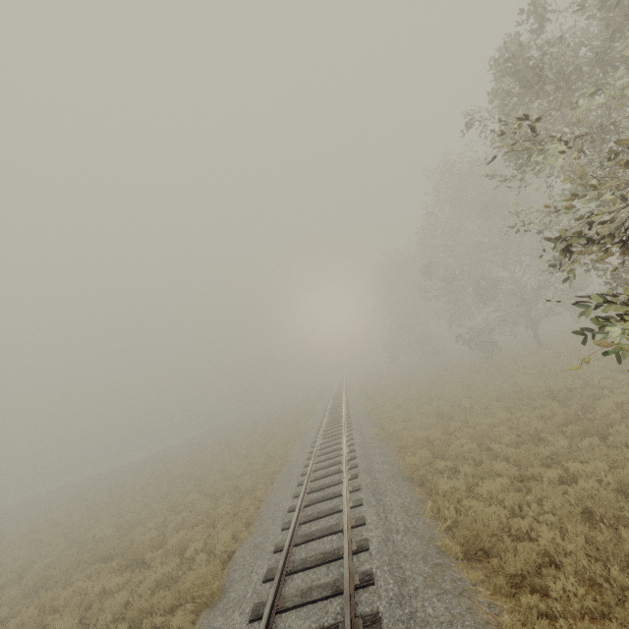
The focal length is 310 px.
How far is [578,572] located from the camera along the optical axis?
5.21 meters

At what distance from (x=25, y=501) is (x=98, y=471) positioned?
18.6 metres

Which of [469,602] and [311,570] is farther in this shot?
[311,570]

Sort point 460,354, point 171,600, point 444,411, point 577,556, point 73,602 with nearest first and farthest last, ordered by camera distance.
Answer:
point 577,556 < point 171,600 < point 73,602 < point 444,411 < point 460,354

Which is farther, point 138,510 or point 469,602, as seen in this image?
point 138,510

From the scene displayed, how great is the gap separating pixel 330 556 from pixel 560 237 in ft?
25.1

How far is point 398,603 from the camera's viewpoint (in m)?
5.32

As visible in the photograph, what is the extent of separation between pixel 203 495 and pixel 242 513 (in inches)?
185

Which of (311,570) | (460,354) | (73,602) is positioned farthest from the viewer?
(460,354)

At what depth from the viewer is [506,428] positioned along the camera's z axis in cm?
1156

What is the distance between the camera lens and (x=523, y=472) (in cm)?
855

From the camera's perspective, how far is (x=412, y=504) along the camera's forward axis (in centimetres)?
855

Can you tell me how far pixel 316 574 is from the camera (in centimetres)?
671

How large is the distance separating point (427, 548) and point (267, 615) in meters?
3.38

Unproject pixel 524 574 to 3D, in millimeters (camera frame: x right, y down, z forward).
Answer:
(3649, 4520, 5469)

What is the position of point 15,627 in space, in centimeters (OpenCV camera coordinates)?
(-883, 924, 928)

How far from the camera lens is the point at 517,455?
928 cm

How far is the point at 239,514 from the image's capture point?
12758 millimetres

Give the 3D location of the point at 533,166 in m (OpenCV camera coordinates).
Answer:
(2.75, -1.86, 3.96)

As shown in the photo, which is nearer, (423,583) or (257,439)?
(423,583)

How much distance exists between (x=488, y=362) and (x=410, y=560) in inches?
998

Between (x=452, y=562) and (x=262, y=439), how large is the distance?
23.5 m
